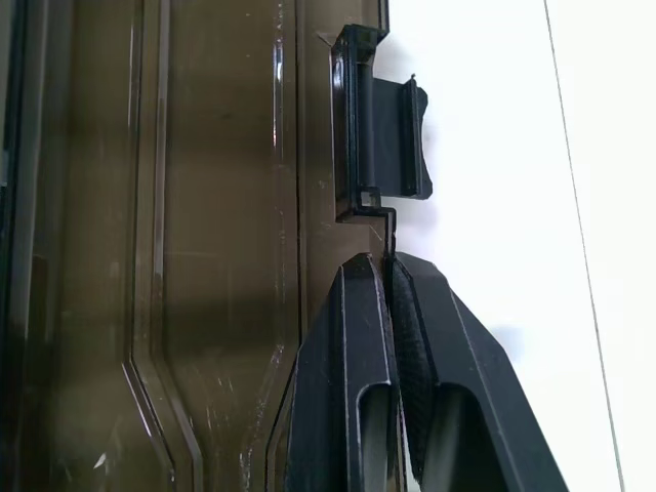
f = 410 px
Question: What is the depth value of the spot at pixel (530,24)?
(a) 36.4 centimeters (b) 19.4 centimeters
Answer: b

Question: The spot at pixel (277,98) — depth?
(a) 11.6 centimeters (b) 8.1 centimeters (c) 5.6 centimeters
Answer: a

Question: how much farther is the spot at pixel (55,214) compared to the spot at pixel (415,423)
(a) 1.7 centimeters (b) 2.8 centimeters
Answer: b

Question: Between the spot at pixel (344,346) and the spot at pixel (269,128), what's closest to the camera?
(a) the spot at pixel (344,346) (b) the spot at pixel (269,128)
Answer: a

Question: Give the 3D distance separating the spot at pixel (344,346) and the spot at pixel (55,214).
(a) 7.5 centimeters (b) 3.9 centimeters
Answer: a

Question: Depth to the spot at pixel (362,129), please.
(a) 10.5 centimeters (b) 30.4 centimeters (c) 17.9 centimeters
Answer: a

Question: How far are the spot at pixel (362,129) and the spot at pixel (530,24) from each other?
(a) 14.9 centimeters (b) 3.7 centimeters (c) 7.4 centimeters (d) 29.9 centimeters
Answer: a

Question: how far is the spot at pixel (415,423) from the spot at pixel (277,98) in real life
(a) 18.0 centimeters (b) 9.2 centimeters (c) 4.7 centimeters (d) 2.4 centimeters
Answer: b

